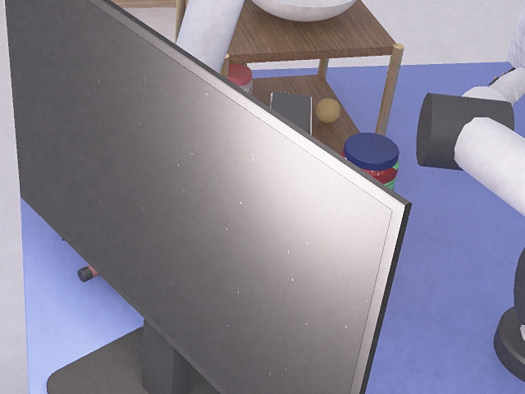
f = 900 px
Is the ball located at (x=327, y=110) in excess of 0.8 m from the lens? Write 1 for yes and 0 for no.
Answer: 1
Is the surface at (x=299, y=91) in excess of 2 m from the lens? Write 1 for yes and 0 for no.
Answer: 0
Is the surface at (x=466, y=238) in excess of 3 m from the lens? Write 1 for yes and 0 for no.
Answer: 0
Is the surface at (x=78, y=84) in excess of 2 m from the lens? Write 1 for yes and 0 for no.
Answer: 0
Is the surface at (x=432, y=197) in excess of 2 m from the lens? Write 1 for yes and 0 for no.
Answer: 0
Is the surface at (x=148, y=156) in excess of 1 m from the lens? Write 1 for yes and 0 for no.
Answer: 0
